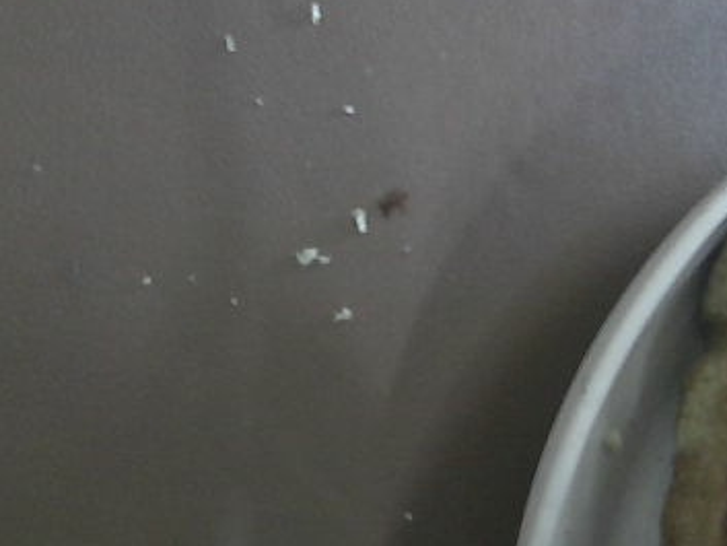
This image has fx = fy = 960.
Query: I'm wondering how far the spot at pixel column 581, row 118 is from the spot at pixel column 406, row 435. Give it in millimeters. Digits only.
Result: 60
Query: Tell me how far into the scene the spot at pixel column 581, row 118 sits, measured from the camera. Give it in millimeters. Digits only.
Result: 157
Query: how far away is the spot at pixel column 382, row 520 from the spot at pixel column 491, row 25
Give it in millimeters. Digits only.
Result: 81
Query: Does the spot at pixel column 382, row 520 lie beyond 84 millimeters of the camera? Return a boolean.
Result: True
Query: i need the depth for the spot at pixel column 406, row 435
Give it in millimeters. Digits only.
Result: 155
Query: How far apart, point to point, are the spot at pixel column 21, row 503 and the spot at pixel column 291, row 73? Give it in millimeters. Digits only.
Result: 71
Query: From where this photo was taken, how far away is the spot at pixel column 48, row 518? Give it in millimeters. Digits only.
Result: 140
